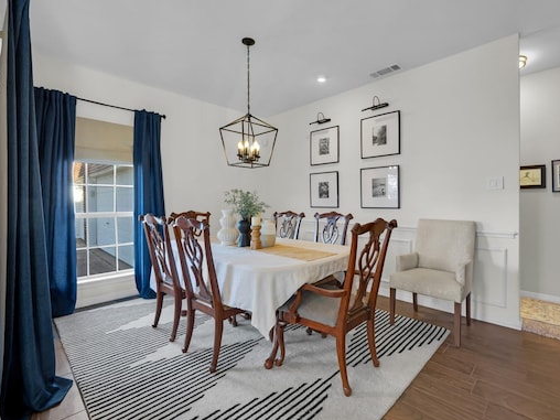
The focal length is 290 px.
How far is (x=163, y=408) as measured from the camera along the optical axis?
1719 mm

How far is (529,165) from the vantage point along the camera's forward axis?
3.19 metres

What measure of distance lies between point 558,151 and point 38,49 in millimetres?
5662

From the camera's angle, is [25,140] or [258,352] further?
[258,352]

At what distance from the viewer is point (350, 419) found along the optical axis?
152 centimetres

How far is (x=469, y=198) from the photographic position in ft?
9.12

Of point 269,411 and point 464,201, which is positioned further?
point 464,201

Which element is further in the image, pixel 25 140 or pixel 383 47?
pixel 383 47

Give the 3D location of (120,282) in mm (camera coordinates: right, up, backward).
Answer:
(-1946, -905, -3768)

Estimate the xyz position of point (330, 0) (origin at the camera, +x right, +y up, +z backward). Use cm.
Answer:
(40, 161, -217)

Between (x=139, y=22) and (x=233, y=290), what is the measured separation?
7.91ft

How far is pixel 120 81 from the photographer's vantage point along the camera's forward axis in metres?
3.75

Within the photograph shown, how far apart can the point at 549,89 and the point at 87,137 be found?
535cm

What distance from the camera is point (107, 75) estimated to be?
3646 millimetres

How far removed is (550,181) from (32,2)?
522 cm

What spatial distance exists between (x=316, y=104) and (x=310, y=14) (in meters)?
1.96

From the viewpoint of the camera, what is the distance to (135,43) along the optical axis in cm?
294

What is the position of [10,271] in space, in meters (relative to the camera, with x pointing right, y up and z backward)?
(-1.44, -0.33, -1.69)

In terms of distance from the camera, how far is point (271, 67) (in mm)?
3329

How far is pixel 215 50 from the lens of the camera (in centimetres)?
298

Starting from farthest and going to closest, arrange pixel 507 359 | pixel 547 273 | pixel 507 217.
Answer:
1. pixel 547 273
2. pixel 507 217
3. pixel 507 359

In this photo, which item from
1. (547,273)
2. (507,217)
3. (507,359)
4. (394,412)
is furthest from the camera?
(547,273)

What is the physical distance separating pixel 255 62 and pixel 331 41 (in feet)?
2.97
